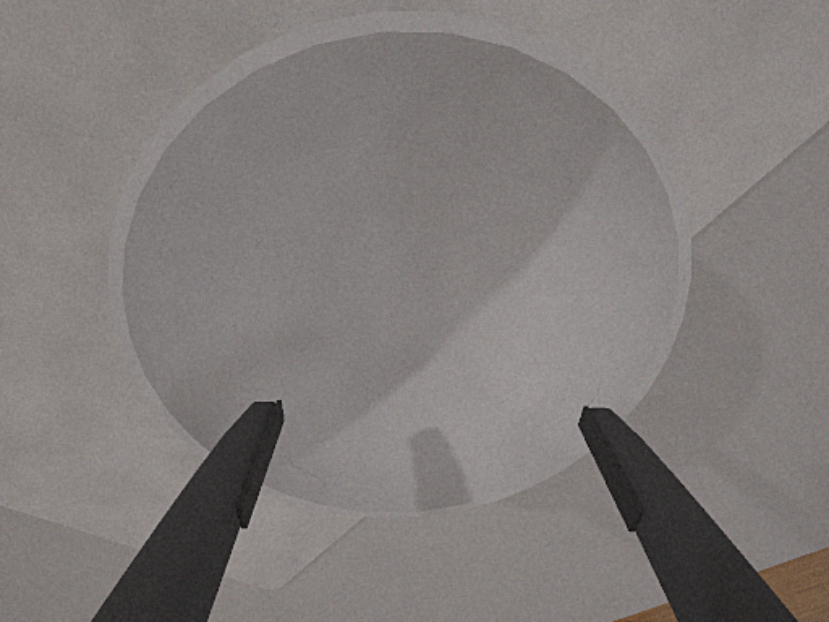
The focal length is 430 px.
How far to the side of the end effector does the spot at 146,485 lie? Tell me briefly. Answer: From here, 128mm left.
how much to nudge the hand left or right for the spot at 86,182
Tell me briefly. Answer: My estimate is 103mm left.
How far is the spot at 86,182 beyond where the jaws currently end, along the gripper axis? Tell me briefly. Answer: 45mm from the fingertips.
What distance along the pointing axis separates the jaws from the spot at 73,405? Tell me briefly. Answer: 44mm from the fingertips.
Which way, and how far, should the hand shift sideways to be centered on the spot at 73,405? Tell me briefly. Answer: 141mm left, more or less.
